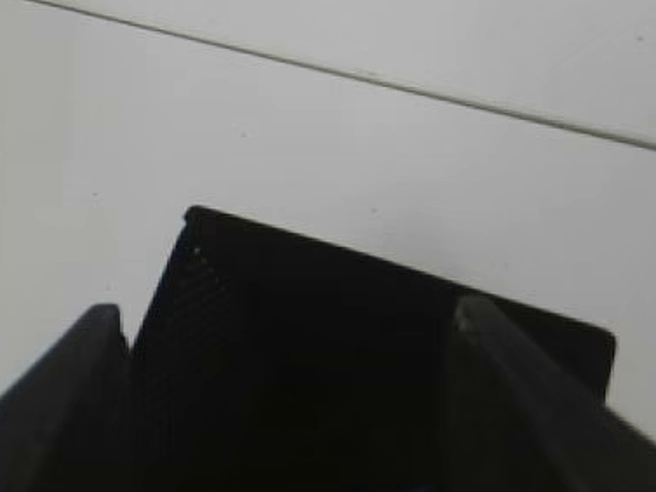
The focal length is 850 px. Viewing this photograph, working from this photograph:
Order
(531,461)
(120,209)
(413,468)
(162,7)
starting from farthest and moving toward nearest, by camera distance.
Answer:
(162,7), (120,209), (413,468), (531,461)

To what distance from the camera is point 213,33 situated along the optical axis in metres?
0.29

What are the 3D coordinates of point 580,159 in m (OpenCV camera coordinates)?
(0.076, -0.026, 0.260)

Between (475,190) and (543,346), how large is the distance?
13.6cm

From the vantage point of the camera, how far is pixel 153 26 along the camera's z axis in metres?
0.29

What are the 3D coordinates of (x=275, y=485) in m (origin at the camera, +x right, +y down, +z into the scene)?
(-0.014, 0.063, 0.234)

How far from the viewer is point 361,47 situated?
28.0cm

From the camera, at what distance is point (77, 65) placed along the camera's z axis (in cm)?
28.9

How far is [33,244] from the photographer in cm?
26.9

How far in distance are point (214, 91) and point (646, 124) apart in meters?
0.14

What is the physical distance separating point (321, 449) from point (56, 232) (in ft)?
0.35

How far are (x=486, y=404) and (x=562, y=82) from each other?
19.1 cm

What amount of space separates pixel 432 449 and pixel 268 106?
0.12 metres

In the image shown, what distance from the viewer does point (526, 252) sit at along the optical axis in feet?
0.83

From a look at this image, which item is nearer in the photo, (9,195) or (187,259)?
(187,259)

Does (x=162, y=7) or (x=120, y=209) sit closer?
(x=120, y=209)

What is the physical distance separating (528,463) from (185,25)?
0.773 feet

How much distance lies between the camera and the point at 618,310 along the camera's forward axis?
24.5 cm

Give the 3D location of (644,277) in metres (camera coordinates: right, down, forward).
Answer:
(0.088, 0.008, 0.247)

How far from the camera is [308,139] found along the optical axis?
271mm

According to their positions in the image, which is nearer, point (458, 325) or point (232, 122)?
point (458, 325)

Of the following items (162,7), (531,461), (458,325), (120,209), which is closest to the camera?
(531,461)

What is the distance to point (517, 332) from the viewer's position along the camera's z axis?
108 millimetres
